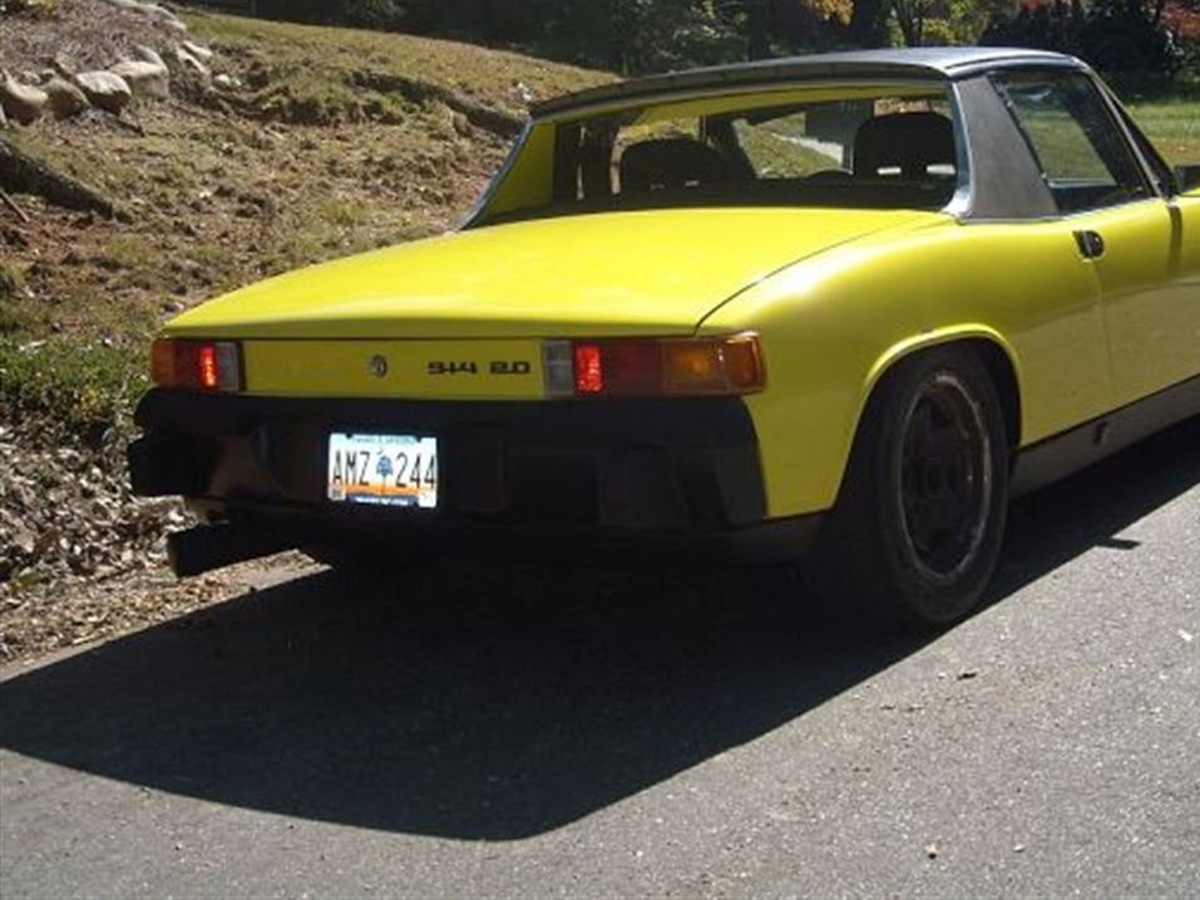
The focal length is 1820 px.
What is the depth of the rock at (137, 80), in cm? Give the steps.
Endpoints: (110, 71), (169, 72)
Real span ≈ 33.3 cm
Span in the image = √((169 − 110)² + (72 − 71)²) = 59 px
Distance = focal length × real span ÷ span in the image = 1820 × 33.3 ÷ 59 = 1027.2 cm
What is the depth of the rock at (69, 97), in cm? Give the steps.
Endpoints: (57, 76), (71, 117)
Real span ≈ 22.8 cm
Span in the image = √((71 − 57)² + (117 − 76)²) = 43 px
Distance = focal length × real span ÷ span in the image = 1820 × 22.8 ÷ 43 = 965.0 cm
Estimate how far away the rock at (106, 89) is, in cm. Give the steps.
Endpoints: (76, 85), (129, 85)
Real span ≈ 29.2 cm
Span in the image = 129 − 76 = 53 px
Distance = focal length × real span ÷ span in the image = 1820 × 29.2 ÷ 53 = 1002.7 cm
